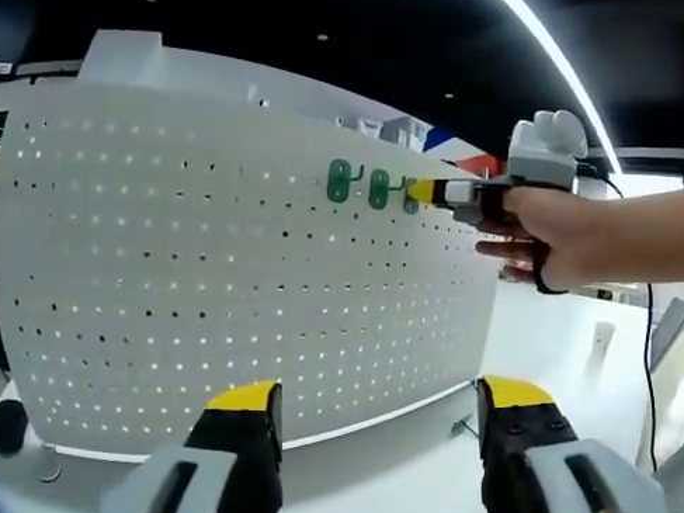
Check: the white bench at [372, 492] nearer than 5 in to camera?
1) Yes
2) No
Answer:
2)
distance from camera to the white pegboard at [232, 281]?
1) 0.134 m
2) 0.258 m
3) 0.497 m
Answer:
2)
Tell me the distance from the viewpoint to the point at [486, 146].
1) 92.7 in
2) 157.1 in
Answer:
2)
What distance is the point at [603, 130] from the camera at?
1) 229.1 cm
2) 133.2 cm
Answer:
1)
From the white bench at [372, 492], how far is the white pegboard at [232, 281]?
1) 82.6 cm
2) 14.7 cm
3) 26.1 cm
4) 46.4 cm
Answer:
3)
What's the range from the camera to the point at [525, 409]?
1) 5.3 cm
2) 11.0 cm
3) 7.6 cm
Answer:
3)
